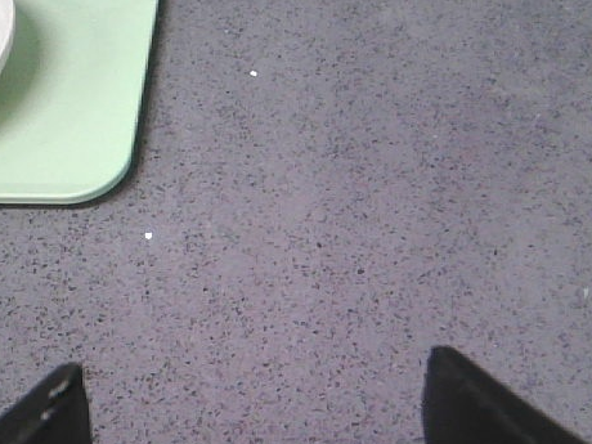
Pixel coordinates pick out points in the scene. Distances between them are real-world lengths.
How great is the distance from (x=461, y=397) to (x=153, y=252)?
10.33 inches

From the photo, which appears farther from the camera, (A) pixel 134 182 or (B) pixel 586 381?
(A) pixel 134 182

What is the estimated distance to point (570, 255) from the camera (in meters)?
0.350

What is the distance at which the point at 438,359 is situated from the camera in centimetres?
11.2

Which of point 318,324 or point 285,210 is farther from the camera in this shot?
point 285,210

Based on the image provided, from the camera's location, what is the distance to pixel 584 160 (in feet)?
1.282

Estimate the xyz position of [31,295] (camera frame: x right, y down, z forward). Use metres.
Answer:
(-0.137, 0.038, 0.320)

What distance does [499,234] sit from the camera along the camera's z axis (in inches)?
14.02

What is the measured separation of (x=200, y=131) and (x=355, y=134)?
3.81 inches

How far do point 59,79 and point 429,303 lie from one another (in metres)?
0.276

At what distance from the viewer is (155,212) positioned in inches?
13.98

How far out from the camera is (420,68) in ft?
1.426

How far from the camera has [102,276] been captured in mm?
329

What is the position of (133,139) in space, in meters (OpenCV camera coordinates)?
(-0.097, -0.049, 0.372)

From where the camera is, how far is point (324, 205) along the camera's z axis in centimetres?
36.3

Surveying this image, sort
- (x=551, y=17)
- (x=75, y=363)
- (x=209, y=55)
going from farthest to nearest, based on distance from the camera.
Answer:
1. (x=551, y=17)
2. (x=209, y=55)
3. (x=75, y=363)

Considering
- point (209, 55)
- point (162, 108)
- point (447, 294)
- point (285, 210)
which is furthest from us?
point (209, 55)

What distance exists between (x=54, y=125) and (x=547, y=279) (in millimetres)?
299

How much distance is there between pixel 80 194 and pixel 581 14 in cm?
37.1

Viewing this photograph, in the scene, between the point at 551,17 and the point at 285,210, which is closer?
the point at 285,210

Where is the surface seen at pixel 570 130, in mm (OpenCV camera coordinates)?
(167, -56, 405)

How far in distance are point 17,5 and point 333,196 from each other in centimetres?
28.6

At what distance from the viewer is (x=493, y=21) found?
0.467 meters
